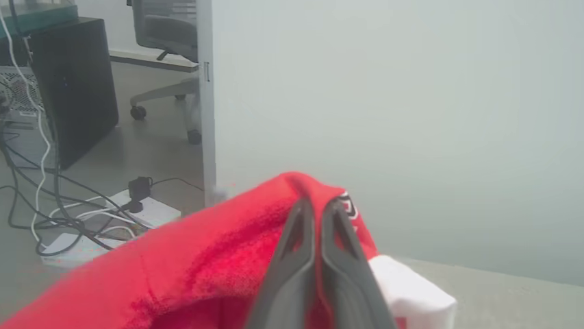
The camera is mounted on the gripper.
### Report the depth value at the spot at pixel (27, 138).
The depth is 1213 millimetres.

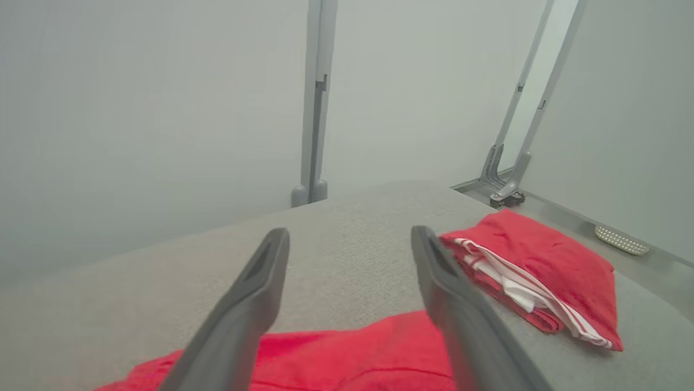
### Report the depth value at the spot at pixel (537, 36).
The depth is 1246 millimetres.

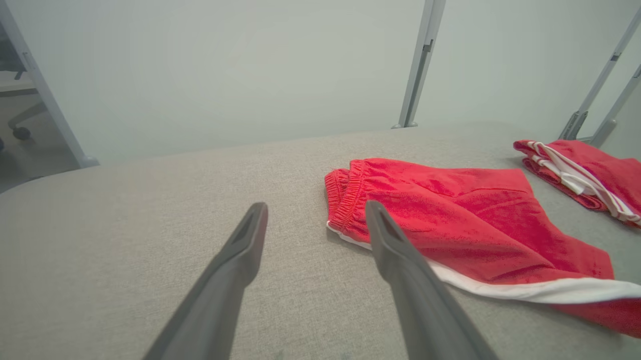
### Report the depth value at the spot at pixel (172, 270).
The depth is 226 millimetres.

